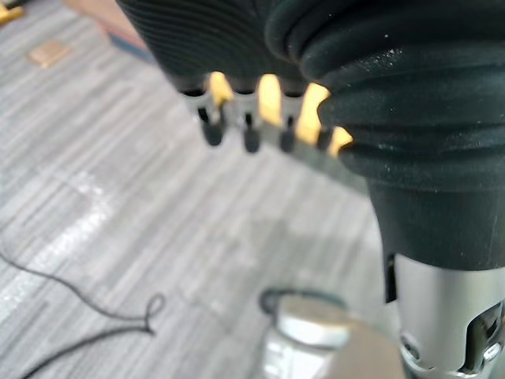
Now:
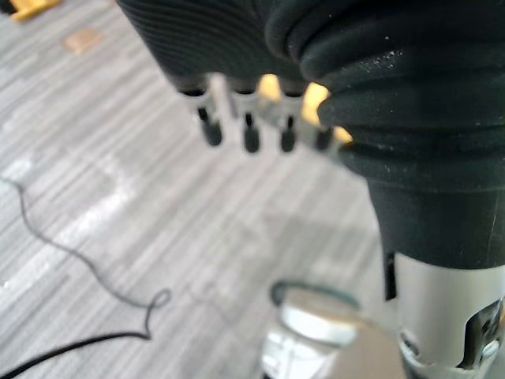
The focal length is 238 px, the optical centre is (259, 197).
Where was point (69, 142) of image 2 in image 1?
[39, 161]
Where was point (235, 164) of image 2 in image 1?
[216, 175]
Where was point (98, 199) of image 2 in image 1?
[74, 219]
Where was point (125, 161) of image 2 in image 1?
[100, 178]
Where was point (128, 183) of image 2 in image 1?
[105, 201]
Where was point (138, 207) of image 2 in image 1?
[118, 225]
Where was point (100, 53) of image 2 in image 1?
[68, 66]
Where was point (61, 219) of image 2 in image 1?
[35, 243]
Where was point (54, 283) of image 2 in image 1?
[32, 311]
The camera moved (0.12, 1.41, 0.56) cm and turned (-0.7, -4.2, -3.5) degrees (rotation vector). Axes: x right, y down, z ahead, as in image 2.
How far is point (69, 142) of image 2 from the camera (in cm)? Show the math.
Match in image 1: (39, 161)
Lens distortion: small
With the camera's turn undone = (39, 161) rotated by (0.7, 4.2, 3.5) degrees = (71, 148)
Disparity in y = 148 - 142 = 6 px, too small to triangulate
Depth ~ 63.9 cm
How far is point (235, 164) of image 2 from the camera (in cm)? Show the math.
Match in image 1: (216, 175)
Lens distortion: small
With the camera's turn undone = (216, 175) rotated by (0.7, 4.2, 3.5) degrees = (235, 170)
Disparity in y = 170 - 164 = 6 px, too small to triangulate
Depth ~ 59.9 cm
